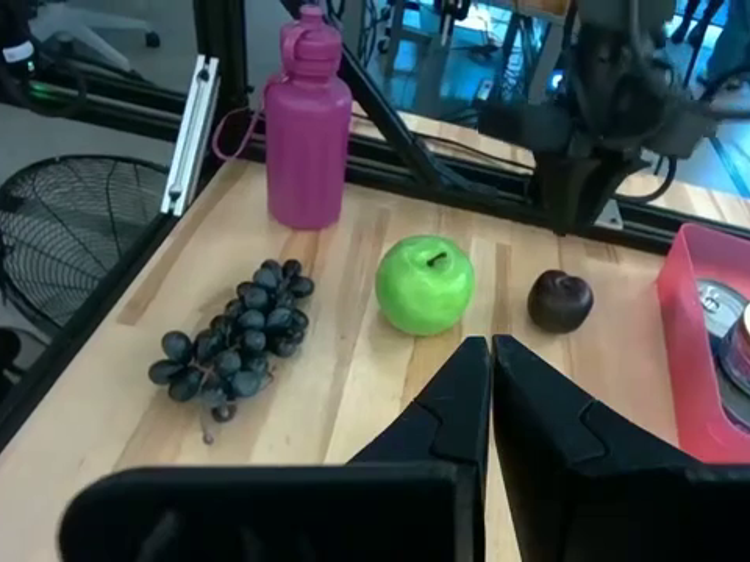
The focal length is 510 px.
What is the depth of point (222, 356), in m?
0.33
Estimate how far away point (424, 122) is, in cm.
69.2
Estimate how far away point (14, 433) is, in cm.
30.9
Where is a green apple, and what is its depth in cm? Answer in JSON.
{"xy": [427, 270], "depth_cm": 39.5}
